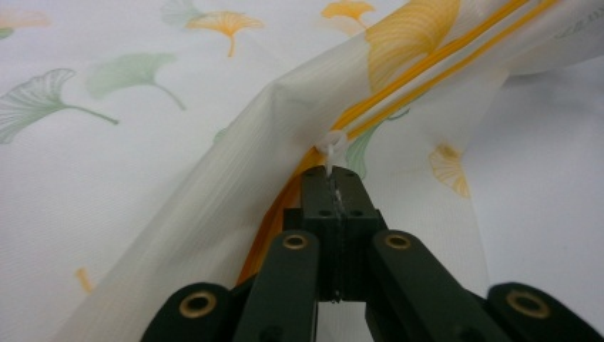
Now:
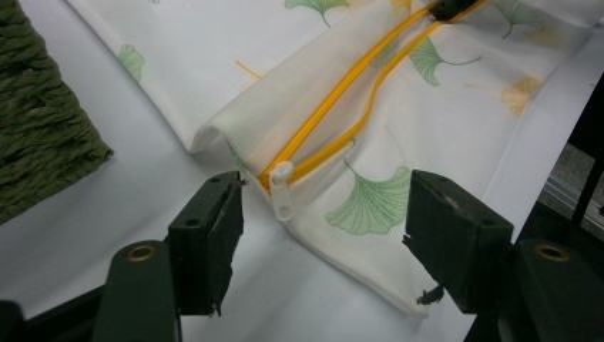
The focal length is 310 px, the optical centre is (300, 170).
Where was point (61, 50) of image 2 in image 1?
out of view
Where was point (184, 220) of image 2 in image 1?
on the gripper
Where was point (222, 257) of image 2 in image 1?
on the gripper
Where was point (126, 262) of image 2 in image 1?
on the gripper
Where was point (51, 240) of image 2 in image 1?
out of view
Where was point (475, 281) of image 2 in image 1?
on the gripper
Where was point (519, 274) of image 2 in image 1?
on the gripper
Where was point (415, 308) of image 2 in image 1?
out of view
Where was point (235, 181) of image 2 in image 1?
on the gripper
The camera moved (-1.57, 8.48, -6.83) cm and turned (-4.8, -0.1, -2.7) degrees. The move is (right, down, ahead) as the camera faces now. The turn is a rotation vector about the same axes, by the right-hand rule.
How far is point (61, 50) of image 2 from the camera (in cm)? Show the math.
Same point in image 1: out of view, so can't triangulate
Estimated depth ≈ 17.2 cm
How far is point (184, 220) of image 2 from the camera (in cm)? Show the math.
Same point in image 1: it moves with the camera, so can't triangulate
Estimated depth ≈ 7.1 cm
